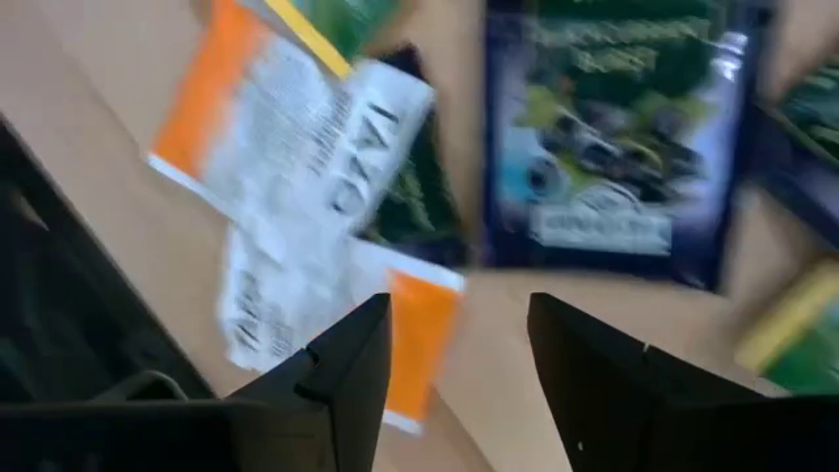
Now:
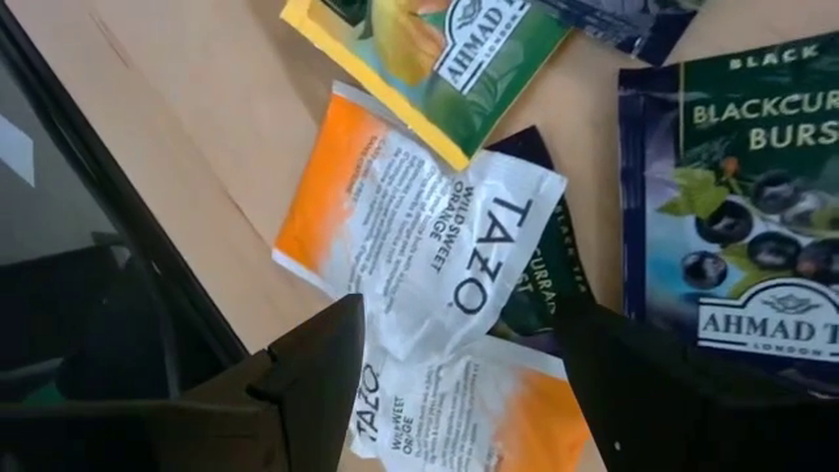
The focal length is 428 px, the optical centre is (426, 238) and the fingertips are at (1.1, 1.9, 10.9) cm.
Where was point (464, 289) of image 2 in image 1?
[342, 192]
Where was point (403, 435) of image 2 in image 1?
[283, 344]
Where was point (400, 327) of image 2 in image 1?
[279, 230]
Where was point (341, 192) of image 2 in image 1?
[225, 94]
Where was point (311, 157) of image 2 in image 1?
[195, 59]
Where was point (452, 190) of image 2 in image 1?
[333, 96]
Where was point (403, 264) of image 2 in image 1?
[283, 167]
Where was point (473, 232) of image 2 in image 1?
[352, 138]
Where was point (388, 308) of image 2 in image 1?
[268, 212]
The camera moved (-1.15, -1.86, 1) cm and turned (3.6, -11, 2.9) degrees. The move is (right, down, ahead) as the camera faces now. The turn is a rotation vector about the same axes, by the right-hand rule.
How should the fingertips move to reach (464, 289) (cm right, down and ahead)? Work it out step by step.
In image 1: (342, 192)
Lens distortion: small
Without the rotation = (342, 192) rotated by (-3.6, 11, -2.9) degrees = (424, 222)
Parallax in y = 222 - 289 = -67 px
Pixels from centre = 222 - 238 = -16 px
Depth = (focal length × move down - pixels from centre × move ahead) / parallax = (428 × (-1.86) - (-16) × 1) / (-67) = (-796.08 - (-16)) / (-67) = -780.08 / (-67) = 11.6 cm
Right of the camera = (x - centre x) × depth / focal length = (464 - 426) × 11.6 / 428 = 1.0 cm
Down from the camera = (y - centre y) × depth / focal length = (289 - 238) × 11.6 / 428 = 1.4 cm
From the fingertips = (right, down, depth) - fingertips = (1.0, 1.4, 11.6) - (1.1, 1.9, 10.9) = (-0.1, -0.5, 0.7) cm
Is that point where the fingertips would close? maybe
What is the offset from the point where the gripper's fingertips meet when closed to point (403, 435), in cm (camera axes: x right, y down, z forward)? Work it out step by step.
In image 1: (283, 344)
Lens distortion: small
Without the rotation = (283, 344) rotated by (-3.6, 11, -2.9) degrees = (374, 373)
Parallax in y = 373 - 435 = -62 px
Pixels from centre = 373 - 238 = 135 px
Depth = (focal length × move down - pixels from centre × move ahead) / parallax = (428 × (-1.86) - 135 × 1) / (-62) = (-796.08 - 135) / (-62) = -931.08 / (-62) = 15.0 cm
Right of the camera = (x - centre x) × depth / focal length = (403 - 426) × 15.0 / 428 = -0.8 cm
Down from the camera = (y - centre y) × depth / focal length = (435 - 238) × 15.0 / 428 = 6.9 cm
From the fingertips = (right, down, depth) - fingertips = (-0.8, 6.9, 15.0) - (1.1, 1.9, 10.9) = (-1.9, 5.0, 4.1) cm
Is that point where the fingertips would close? no
